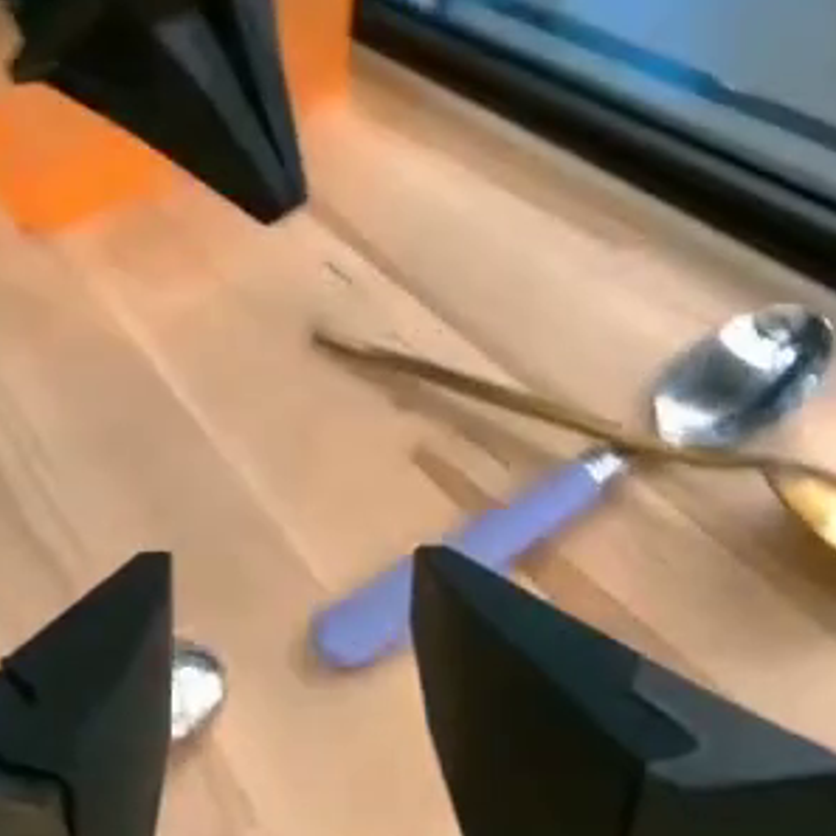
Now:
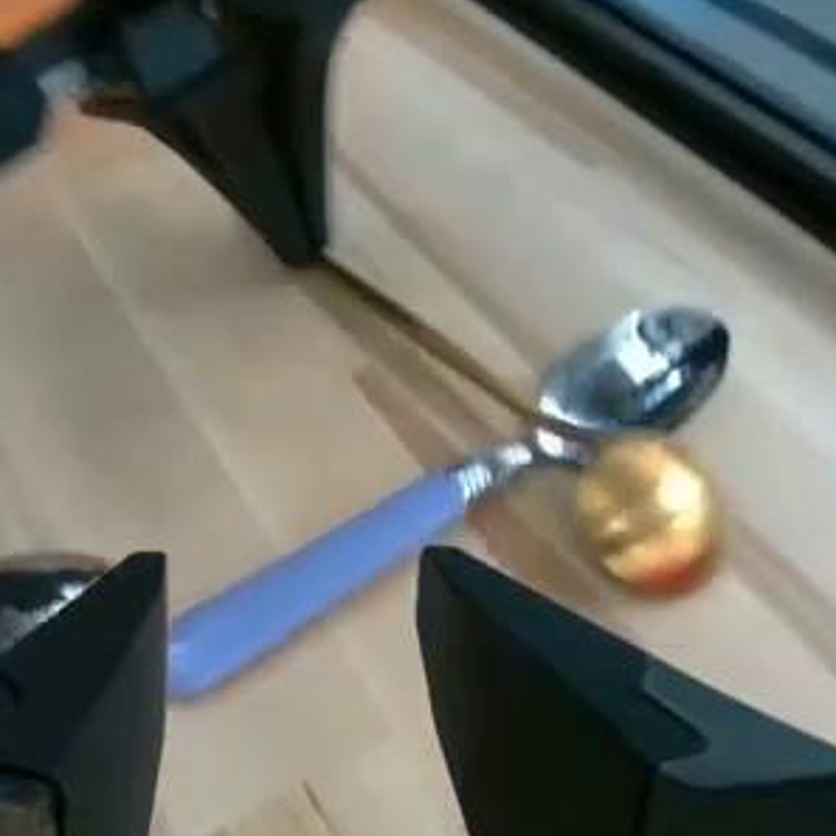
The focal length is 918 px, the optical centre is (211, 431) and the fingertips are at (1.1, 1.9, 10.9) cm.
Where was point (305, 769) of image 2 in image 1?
[399, 829]
